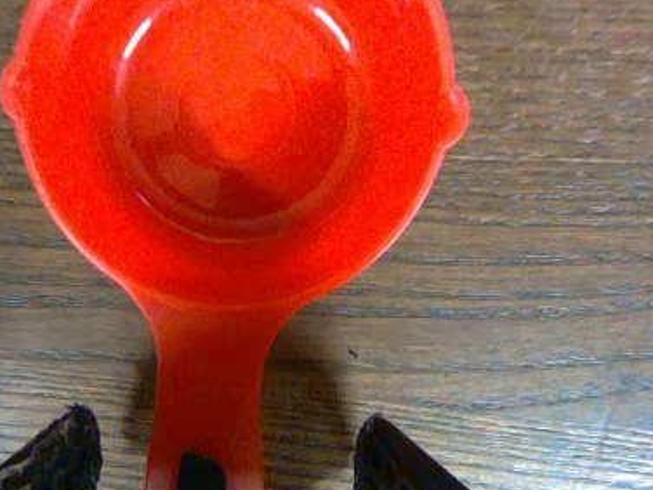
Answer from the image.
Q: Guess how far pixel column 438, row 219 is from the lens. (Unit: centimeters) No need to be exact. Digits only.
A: 11
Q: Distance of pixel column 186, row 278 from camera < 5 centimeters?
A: No.
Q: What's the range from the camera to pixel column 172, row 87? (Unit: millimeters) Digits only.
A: 96
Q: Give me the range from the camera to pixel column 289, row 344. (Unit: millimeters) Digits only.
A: 105
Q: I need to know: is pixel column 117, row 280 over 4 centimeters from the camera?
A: Yes.
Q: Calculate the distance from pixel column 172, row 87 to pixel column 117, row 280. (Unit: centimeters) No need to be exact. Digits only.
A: 4
